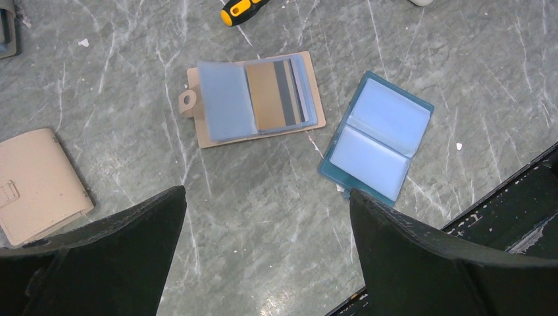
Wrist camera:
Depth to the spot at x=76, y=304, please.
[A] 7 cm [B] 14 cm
[A]
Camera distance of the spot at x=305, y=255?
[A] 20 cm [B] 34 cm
[B]
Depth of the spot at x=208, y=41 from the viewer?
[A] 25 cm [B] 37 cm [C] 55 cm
[B]
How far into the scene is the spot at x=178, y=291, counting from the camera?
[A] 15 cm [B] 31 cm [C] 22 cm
[B]
